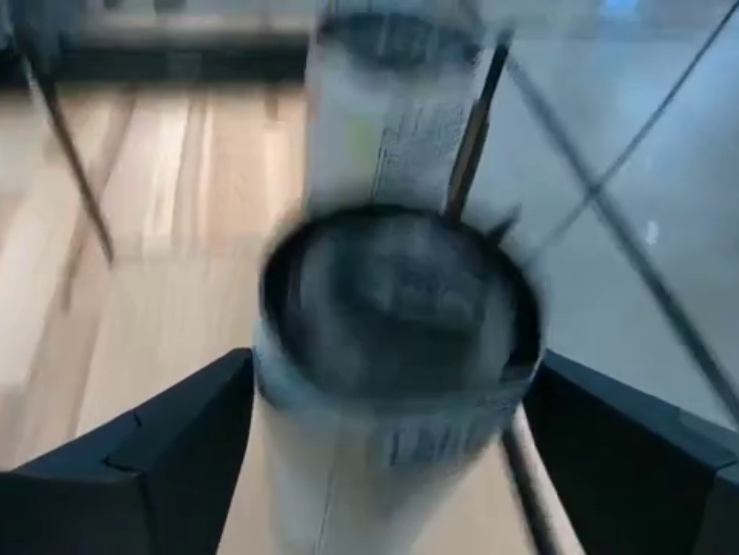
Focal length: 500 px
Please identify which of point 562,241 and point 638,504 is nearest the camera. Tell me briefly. Point 638,504, by the look of it.
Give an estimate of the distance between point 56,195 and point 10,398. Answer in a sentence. That's roughly 172 mm.
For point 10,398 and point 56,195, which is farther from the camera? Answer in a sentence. I'd go with point 56,195.
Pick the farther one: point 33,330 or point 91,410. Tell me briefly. Probably point 33,330.
